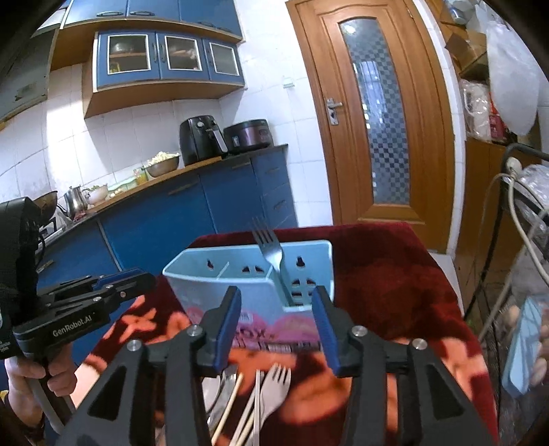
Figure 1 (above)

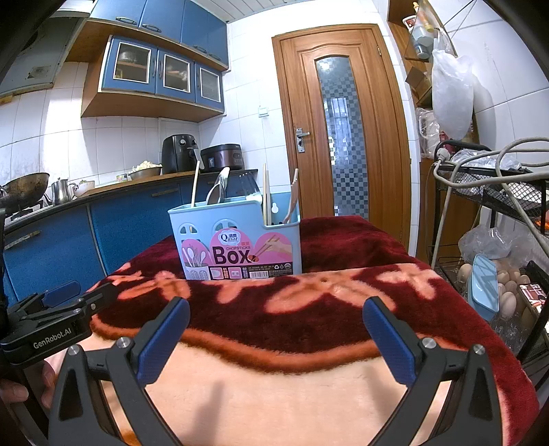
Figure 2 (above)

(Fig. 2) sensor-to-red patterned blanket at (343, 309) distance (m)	0.196
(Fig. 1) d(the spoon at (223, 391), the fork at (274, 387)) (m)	0.056
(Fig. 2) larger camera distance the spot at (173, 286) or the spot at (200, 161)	spot at (200, 161)
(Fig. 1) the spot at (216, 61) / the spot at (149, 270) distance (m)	1.330
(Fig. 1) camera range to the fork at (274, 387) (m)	0.172
